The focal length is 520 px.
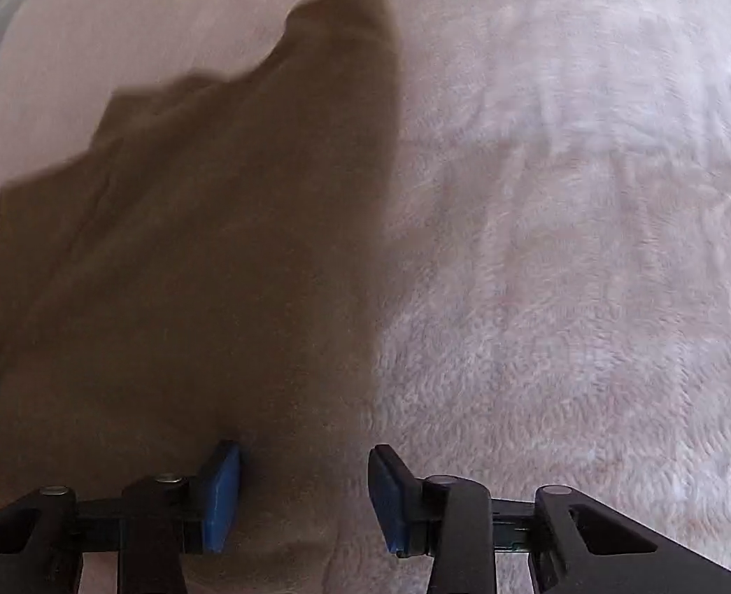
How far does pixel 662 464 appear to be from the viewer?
0.443 ft

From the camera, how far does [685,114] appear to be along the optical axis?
0.571 ft

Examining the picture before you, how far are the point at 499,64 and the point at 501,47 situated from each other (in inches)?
0.46

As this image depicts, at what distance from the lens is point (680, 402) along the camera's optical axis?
0.463 ft

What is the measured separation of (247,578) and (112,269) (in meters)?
0.126

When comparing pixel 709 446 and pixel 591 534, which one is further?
pixel 709 446

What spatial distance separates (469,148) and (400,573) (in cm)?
14.9

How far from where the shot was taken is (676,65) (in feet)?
0.600

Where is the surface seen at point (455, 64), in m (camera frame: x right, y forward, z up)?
(0.041, 0.210, 0.102)

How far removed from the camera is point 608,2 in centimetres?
20.8

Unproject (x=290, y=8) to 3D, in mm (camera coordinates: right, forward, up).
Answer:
(-38, 262, 165)

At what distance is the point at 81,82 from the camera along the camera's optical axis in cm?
30.1

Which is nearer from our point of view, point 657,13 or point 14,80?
point 657,13

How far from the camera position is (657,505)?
5.11 inches

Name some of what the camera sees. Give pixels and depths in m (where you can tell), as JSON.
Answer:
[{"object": "fluffy pink blanket", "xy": [588, 268]}, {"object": "partly folded brown cloth garment", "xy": [196, 268], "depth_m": 0.169}]

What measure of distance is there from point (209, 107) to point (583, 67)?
0.163m

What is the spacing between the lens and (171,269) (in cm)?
17.1
